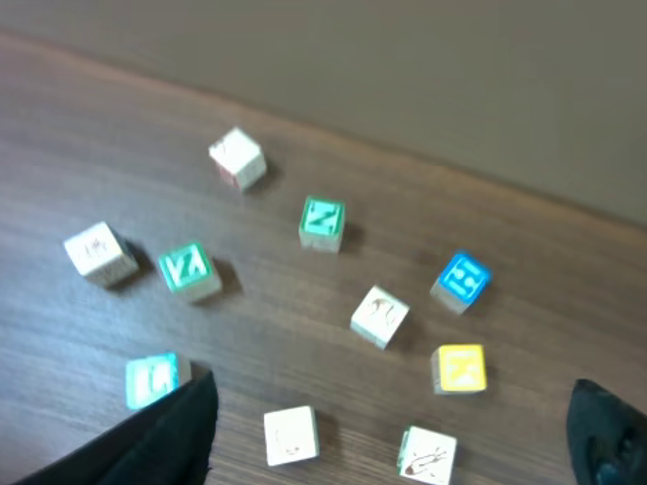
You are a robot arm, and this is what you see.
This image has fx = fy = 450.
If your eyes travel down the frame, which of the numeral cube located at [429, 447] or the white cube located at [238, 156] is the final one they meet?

the numeral cube

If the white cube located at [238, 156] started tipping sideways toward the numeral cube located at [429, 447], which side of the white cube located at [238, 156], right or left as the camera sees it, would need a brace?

right

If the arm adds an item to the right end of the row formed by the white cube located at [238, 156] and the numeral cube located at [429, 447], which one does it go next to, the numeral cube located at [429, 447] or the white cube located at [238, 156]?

the numeral cube

